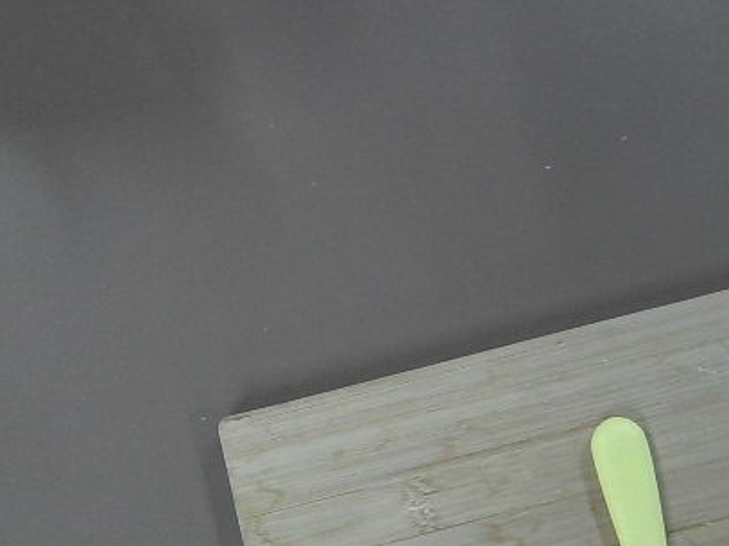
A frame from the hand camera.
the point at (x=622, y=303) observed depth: 34.8 cm.
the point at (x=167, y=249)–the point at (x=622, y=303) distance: 19.5 cm.
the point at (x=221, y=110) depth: 36.8 cm.
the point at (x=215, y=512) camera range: 34.1 cm.
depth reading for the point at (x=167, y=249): 36.0 cm.
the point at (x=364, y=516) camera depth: 32.6 cm.
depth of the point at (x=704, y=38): 36.5 cm.
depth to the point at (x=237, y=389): 34.9 cm.
